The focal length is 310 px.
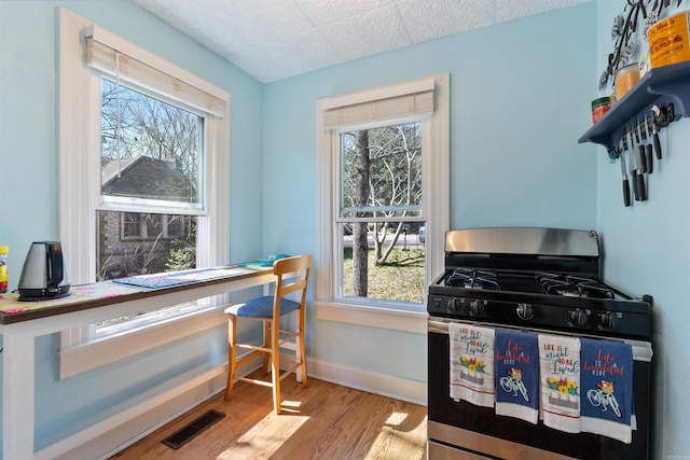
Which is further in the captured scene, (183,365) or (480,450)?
(183,365)

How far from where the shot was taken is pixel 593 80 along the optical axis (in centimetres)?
169

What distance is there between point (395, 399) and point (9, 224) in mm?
2292

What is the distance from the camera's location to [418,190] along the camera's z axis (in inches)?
85.8

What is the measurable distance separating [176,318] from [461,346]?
171 centimetres

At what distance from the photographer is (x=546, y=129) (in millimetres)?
1790

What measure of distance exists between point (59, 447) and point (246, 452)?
0.82m

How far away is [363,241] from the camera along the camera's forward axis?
94.1 inches

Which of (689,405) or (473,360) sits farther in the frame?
(473,360)

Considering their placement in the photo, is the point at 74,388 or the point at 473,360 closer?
the point at 473,360

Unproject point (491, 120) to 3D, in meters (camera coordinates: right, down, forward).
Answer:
(0.91, -0.68, 1.92)

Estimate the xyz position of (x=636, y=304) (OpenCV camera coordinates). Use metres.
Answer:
(1.02, 0.26, 1.08)

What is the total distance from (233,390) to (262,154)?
1.88 meters

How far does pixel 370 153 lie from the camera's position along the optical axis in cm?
236

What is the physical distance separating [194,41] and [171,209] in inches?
45.3

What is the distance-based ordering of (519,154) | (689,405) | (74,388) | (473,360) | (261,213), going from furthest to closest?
1. (261,213)
2. (519,154)
3. (74,388)
4. (473,360)
5. (689,405)

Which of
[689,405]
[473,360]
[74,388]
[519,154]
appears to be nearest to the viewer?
[689,405]

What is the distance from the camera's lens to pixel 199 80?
2.10 meters

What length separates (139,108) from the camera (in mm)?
1848

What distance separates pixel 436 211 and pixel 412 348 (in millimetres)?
945

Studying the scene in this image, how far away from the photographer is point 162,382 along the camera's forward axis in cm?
188

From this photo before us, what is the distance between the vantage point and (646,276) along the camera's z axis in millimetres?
1135

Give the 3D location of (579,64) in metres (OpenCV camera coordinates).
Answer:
(1.31, -0.93, 1.72)
